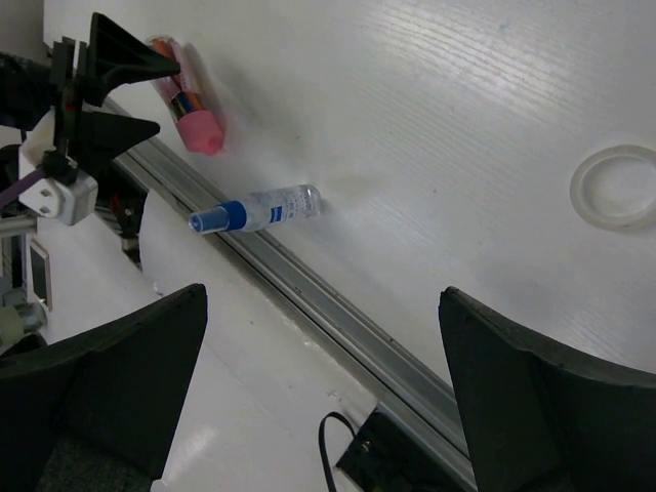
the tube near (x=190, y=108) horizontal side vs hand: left
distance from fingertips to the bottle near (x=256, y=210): 191 millimetres
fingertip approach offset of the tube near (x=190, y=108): 297 millimetres
